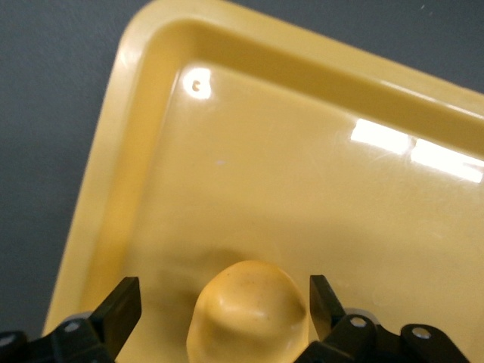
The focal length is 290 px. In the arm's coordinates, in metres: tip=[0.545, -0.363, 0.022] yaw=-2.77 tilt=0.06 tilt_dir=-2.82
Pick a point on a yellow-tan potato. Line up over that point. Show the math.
Yellow-tan potato: at (249, 310)
Where the gripper would land: (225, 295)
Offset right in the picture ≈ 0.012 m
Offset up in the picture ≈ -0.004 m
Picture right, in the arm's axes = (cos(yaw), sin(yaw)) = (cos(-2.77), sin(-2.77)) = (-0.932, -0.363)
Picture up, in the arm's axes = (-sin(yaw), cos(yaw)) = (0.363, -0.932)
Move = offset right × picture right + offset up × picture up = 0.012 × (-0.932, -0.363) + (-0.004) × (0.363, -0.932) = (-0.013, -0.001) m
Target = tip + move = (0.545, -0.363) + (-0.013, -0.001) = (0.532, -0.364) m
Length of the move = √((-0.013)² + (-0.001)²) = 0.013 m
Lined up before the move (within 0.02 m)? 0.013 < 0.02, so yes
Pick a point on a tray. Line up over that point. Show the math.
Tray: at (302, 167)
Where the gripper would land: (225, 295)
Offset right in the picture ≈ 0.050 m
Offset up in the picture ≈ 0.071 m
Picture right, in the arm's axes = (cos(yaw), sin(yaw)) = (cos(-2.77), sin(-2.77)) = (-0.932, -0.363)
Picture up, in the arm's axes = (-sin(yaw), cos(yaw)) = (0.363, -0.932)
Move = offset right × picture right + offset up × picture up = 0.050 × (-0.932, -0.363) + 0.071 × (0.363, -0.932) = (-0.021, -0.084) m
Target = tip + move = (0.545, -0.363) + (-0.021, -0.084) = (0.524, -0.447) m
Length of the move = √((-0.021)² + (-0.084)²) = 0.087 m
Lined up before the move (within 0.02 m)? 0.087 ≥ 0.02, so no
